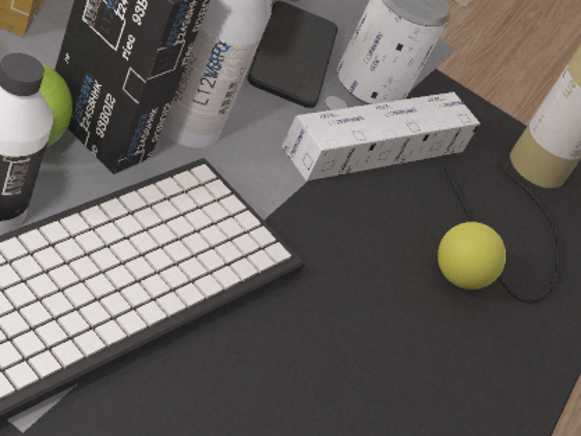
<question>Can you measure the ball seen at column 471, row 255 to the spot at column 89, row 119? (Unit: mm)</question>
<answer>331 millimetres.</answer>
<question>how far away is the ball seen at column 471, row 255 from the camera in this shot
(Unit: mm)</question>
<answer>995 millimetres.</answer>
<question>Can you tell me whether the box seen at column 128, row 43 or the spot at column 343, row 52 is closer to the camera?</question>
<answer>The box seen at column 128, row 43.</answer>
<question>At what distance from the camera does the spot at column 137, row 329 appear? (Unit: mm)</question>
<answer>856 millimetres.</answer>
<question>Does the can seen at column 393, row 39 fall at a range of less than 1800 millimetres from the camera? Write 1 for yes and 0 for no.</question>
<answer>1</answer>
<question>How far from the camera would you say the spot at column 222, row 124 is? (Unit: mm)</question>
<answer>1036 millimetres.</answer>
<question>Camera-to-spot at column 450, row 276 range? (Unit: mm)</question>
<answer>1010 millimetres.</answer>
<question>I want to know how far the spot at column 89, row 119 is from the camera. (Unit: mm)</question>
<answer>973 millimetres.</answer>
